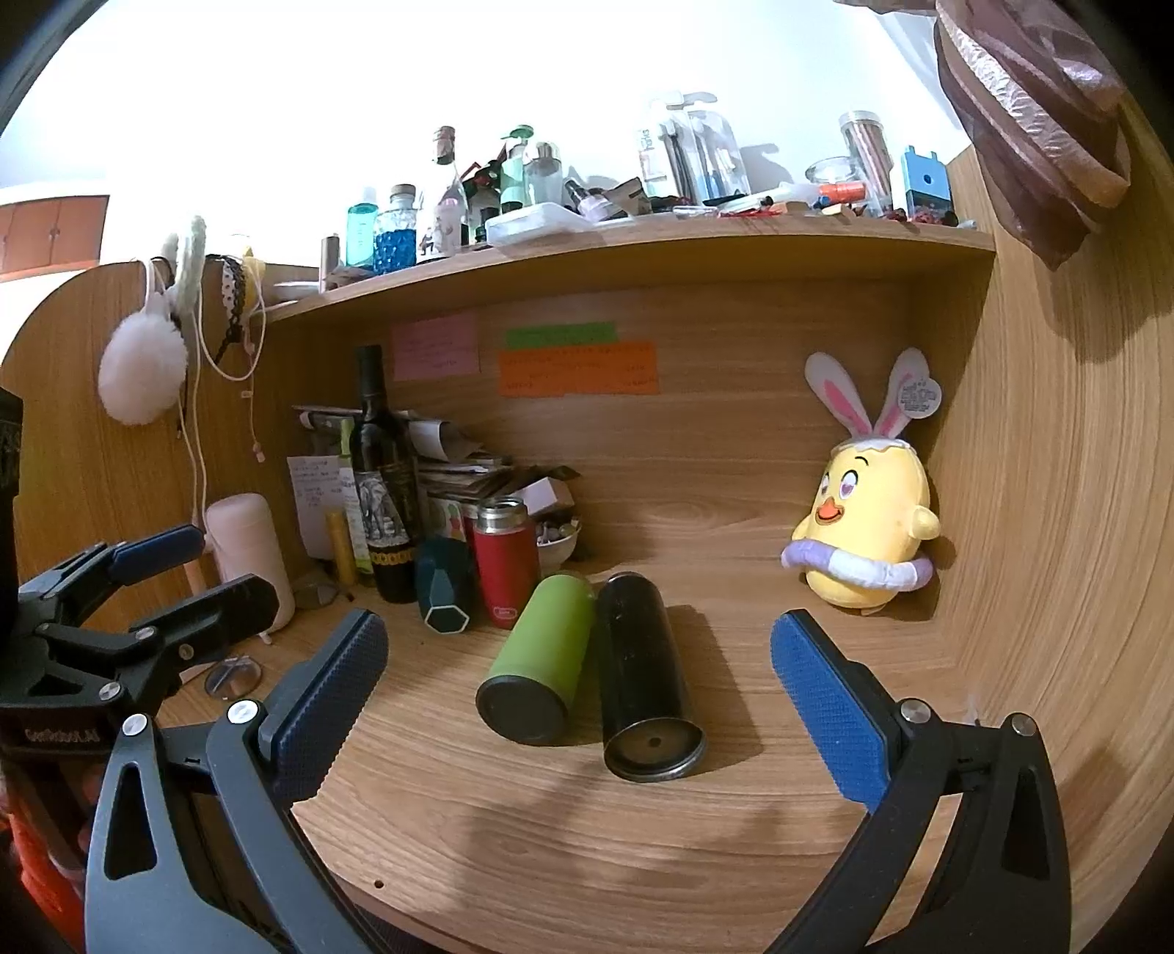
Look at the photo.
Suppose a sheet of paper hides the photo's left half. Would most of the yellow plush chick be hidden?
no
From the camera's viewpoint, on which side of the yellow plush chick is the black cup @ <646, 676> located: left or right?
left
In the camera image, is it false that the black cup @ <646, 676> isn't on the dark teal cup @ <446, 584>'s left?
no
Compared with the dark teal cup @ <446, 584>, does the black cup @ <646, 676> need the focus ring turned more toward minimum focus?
yes
